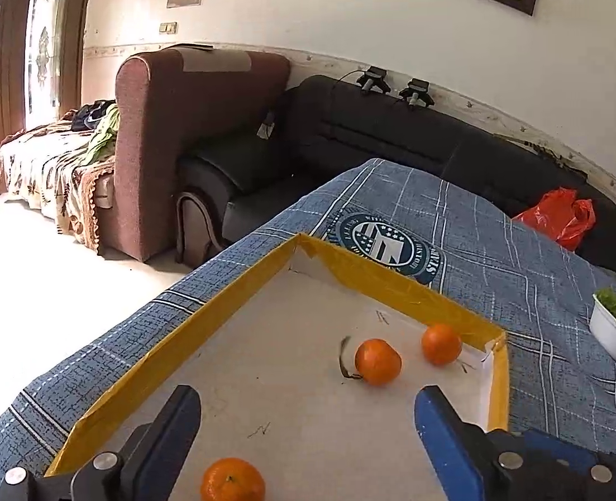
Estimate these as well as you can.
**Question:** Depth reading at point (227, 106)?
**Answer:** ~4.6 feet

**Question:** Relative to the camera, is point (292, 12) nearer than point (109, 65)?
**Answer:** yes

**Question:** depth from camera for point (395, 296)
**Answer:** ~1.1 feet

**Question:** point (34, 385) further than 1.1 feet from cam
**Answer:** no

**Question:** What's the depth to point (199, 252)?
**Answer:** ~4.8 feet

**Question:** How far does the camera sit from point (80, 195)?
**Answer:** ~4.4 feet

